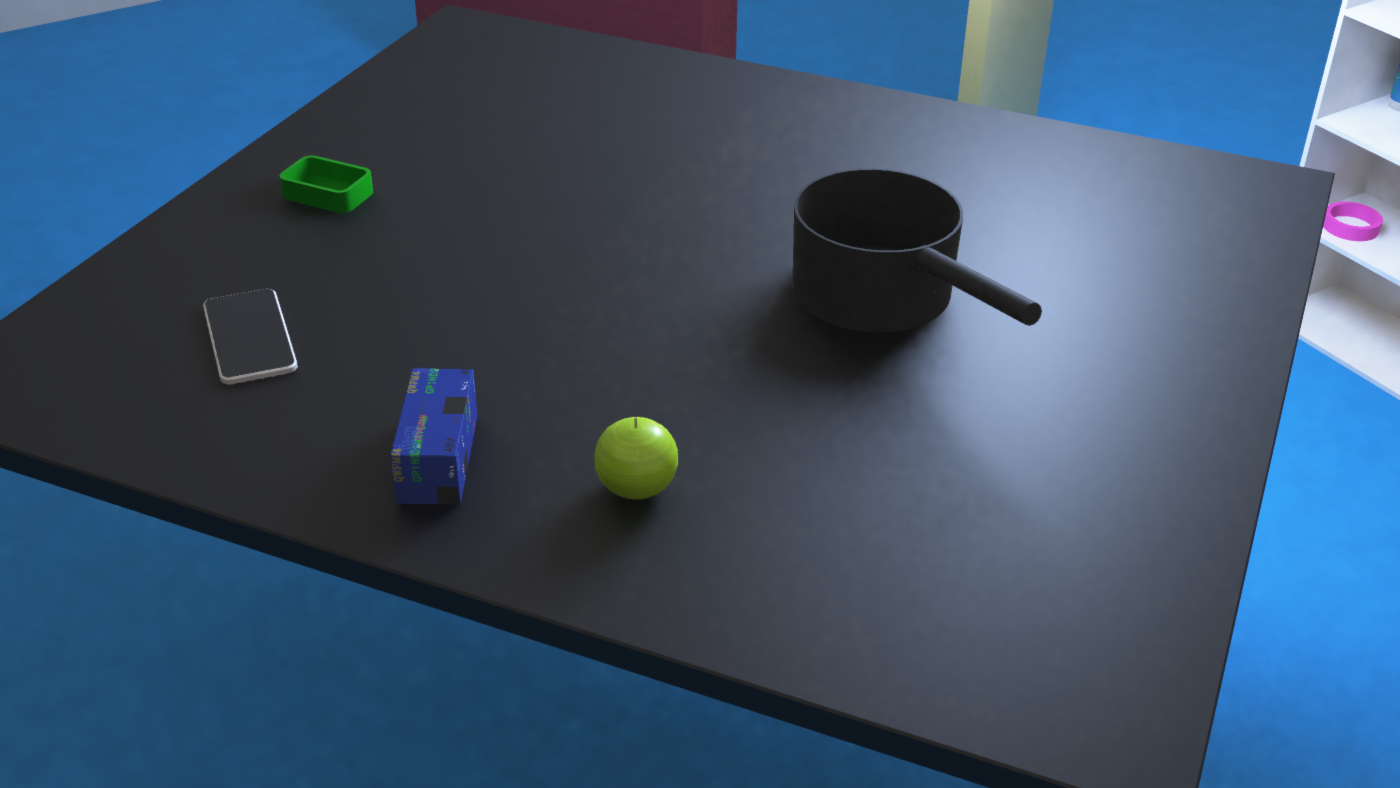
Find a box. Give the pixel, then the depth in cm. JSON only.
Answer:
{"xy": [434, 437], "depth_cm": 137.7}

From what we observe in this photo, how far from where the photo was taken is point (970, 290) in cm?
149.2

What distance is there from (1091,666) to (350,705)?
1.17 meters

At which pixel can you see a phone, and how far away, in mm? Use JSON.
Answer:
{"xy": [249, 336], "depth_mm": 1578}

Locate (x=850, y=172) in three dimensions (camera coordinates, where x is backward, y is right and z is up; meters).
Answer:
(-1.687, 0.158, 0.232)

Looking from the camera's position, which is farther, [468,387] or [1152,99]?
[1152,99]

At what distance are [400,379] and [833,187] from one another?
1.626 feet

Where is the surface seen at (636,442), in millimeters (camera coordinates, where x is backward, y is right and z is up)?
(-1359, -54, -41)

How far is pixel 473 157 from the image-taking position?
1.90 meters

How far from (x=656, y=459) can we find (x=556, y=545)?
0.363ft

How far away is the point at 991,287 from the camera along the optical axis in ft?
4.82

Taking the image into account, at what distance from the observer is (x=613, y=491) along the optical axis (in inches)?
54.28

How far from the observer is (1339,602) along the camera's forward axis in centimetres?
228.8

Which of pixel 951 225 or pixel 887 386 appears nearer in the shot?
pixel 887 386

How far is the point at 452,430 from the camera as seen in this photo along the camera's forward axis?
4.544 feet

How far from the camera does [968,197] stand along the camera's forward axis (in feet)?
6.03

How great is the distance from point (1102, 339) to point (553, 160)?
2.232 feet

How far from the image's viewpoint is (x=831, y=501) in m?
1.40

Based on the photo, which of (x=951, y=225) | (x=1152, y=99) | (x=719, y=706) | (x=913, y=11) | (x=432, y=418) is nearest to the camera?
(x=432, y=418)
